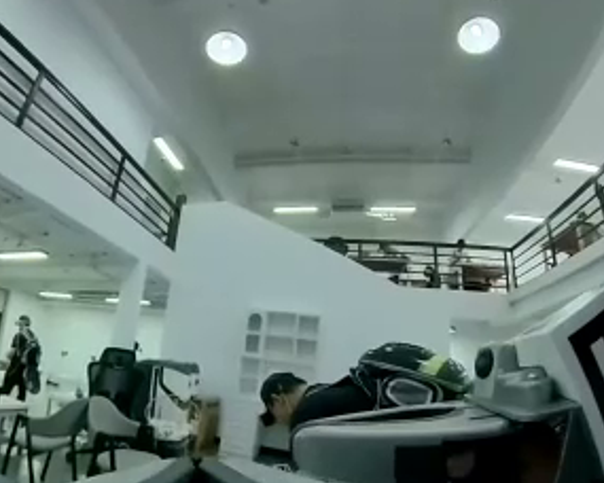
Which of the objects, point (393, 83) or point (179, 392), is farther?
point (393, 83)

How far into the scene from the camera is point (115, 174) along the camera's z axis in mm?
3880

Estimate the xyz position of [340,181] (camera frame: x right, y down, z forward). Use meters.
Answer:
(1.003, -1.558, 8.668)

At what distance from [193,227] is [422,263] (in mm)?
4570

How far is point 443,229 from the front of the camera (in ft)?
31.69

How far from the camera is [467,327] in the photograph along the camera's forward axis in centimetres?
656.1

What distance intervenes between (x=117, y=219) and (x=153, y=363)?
76.95 inches

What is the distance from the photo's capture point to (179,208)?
18.280ft

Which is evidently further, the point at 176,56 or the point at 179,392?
the point at 176,56

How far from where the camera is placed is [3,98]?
2.01 meters

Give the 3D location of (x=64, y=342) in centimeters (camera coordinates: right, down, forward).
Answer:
(-519.7, 217.7, 554.7)

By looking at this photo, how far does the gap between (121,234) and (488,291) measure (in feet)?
22.28

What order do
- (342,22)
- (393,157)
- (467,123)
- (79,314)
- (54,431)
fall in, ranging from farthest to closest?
(393,157) → (467,123) → (79,314) → (342,22) → (54,431)

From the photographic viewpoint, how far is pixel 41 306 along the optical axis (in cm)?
552.3

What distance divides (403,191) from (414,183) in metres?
0.42

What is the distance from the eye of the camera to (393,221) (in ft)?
34.35

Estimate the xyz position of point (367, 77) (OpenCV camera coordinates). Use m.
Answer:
(1.301, -2.984, 5.929)

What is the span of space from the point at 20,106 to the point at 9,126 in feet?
1.52

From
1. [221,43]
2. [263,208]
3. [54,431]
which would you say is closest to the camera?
[54,431]

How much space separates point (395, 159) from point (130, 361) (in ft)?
23.50

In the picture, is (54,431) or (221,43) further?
(221,43)

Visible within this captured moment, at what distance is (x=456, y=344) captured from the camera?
6.47m

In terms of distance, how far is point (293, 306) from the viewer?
4.58m
